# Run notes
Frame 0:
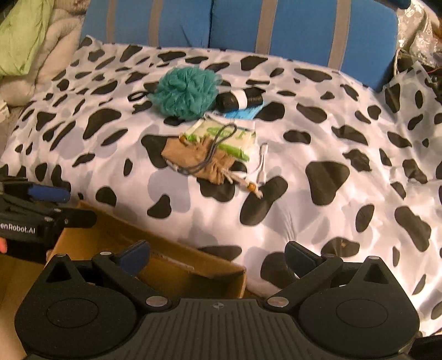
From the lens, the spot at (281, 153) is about 322 millimeters away.
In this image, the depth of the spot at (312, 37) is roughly 421 millimeters.
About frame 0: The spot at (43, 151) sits 362 millimeters from the camera.
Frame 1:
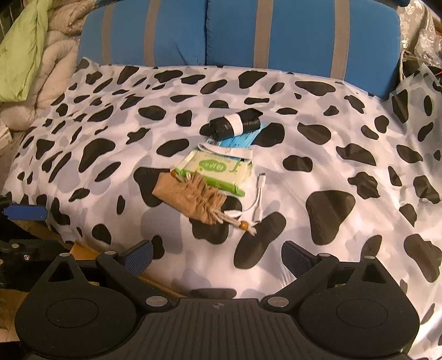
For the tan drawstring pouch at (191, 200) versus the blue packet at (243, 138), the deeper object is the blue packet.
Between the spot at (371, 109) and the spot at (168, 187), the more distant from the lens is the spot at (371, 109).
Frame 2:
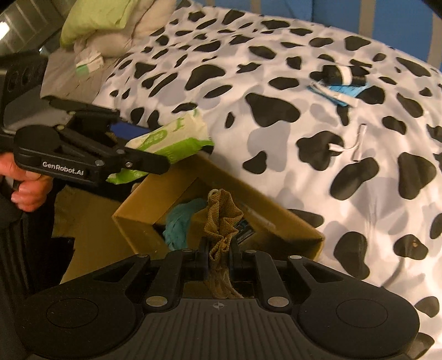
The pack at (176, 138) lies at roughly 178 millimeters from the camera.
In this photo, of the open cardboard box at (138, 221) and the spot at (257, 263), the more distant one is the open cardboard box at (138, 221).
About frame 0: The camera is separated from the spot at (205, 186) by 295 millimeters.
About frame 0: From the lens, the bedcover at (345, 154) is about 311 millimeters away.
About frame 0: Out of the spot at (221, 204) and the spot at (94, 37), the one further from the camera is the spot at (94, 37).
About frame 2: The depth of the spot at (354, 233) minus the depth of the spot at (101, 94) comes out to -349 millimeters.
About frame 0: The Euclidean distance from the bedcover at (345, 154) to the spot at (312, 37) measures 395 millimeters.
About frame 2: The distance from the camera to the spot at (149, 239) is 310 millimeters.
